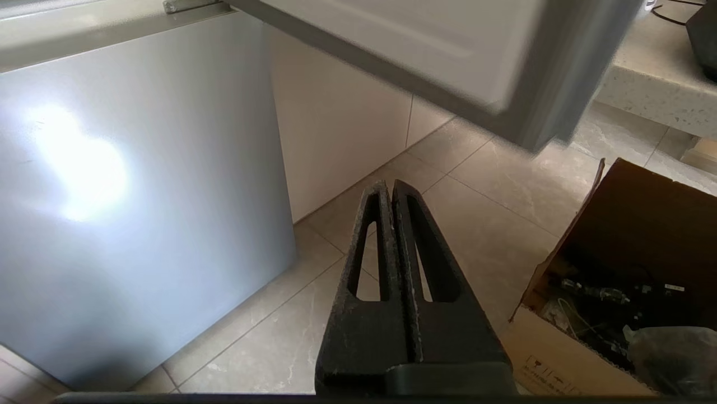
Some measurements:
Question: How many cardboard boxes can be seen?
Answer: One

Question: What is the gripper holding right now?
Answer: Nothing

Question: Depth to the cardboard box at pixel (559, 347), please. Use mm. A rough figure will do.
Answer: approximately 712 millimetres

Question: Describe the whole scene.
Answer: A black two-fingered gripper points down over a tiled floor in an indoor space with pale panels. On the left is a shiny silver-grey appliance-like surface, with a grey-edged panel extending across the top. At the right, an open cardboard box holds dark odds and ends and a clear plastic bag, below a speckled pale countertop.

